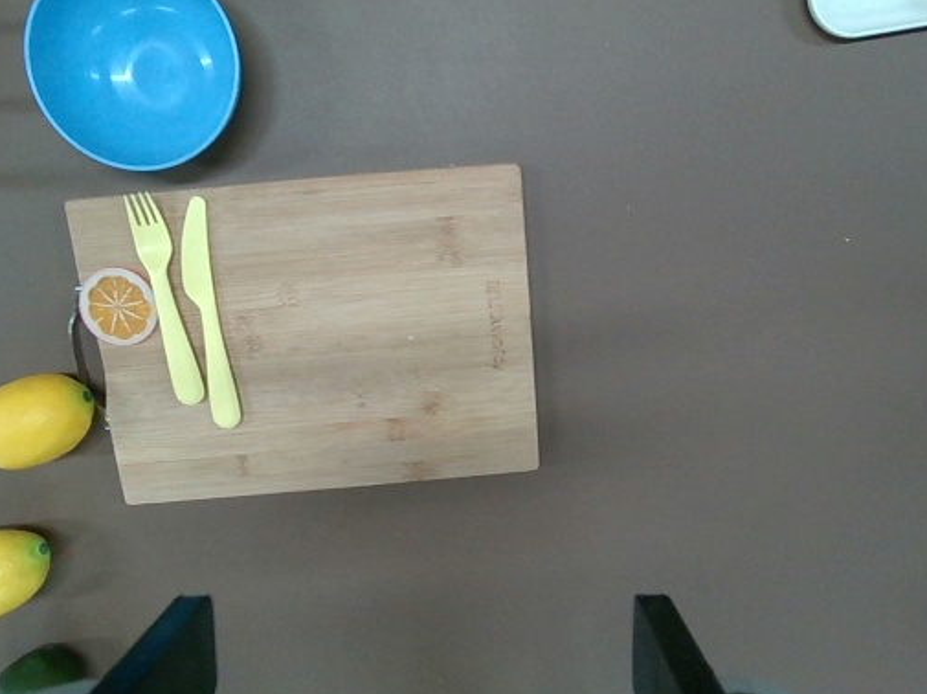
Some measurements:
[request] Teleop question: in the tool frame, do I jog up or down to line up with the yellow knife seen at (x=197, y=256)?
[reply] Up.
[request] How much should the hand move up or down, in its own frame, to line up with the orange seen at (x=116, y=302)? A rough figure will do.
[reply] Up: 6 cm.
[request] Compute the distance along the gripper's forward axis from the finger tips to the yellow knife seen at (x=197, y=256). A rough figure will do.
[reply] 36 cm.
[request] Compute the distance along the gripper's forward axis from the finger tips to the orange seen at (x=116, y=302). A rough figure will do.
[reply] 36 cm.
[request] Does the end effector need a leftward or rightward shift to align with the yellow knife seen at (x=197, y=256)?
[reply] Left.
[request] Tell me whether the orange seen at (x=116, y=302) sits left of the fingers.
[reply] Yes.
